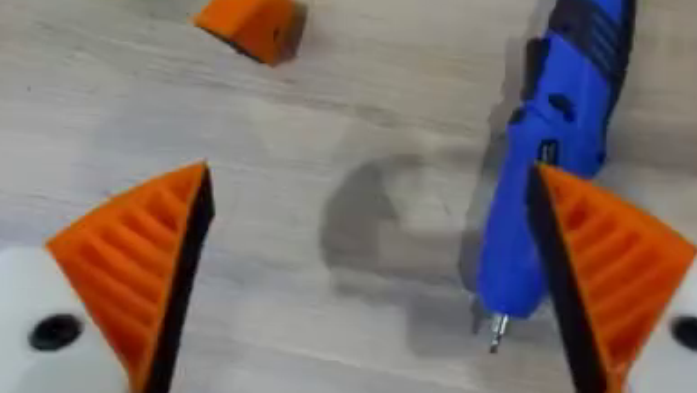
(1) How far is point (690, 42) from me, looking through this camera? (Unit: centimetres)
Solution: 37
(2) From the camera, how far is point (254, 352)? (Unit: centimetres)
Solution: 41
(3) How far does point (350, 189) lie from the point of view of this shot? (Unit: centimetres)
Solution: 40
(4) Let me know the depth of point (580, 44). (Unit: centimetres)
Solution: 34
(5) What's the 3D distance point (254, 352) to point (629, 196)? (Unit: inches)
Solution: 9
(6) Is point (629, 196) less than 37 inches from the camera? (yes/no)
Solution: yes
